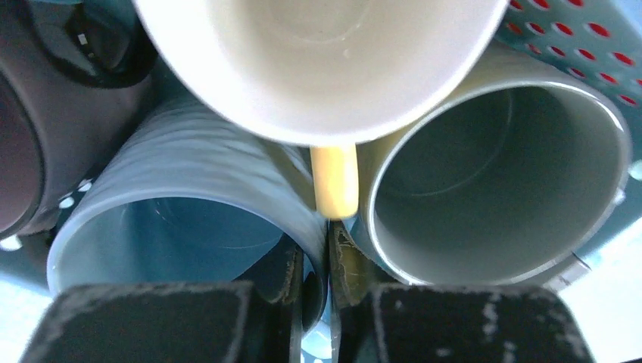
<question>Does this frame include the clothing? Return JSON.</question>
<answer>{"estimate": false}</answer>
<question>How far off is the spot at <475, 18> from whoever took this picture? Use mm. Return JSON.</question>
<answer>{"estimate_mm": 72}</answer>
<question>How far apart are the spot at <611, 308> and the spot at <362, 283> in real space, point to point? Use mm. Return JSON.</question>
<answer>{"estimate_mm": 328}</answer>
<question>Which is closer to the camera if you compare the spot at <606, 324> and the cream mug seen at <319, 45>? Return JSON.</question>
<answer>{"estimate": "cream mug seen at <319, 45>"}</answer>
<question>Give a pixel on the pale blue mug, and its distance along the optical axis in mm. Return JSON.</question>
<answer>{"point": [182, 174], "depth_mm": 98}</answer>
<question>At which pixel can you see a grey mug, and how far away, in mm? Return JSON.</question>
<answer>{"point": [492, 174], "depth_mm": 185}</answer>
